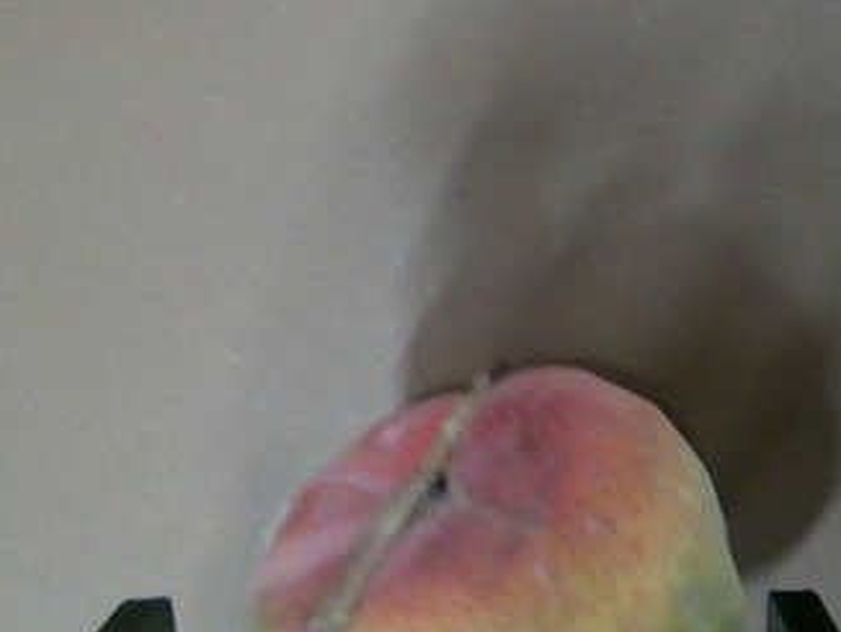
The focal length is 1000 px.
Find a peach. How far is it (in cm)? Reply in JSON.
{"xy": [501, 604], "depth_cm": 12.4}
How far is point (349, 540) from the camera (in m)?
0.14
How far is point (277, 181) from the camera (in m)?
0.18
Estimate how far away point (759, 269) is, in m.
0.16
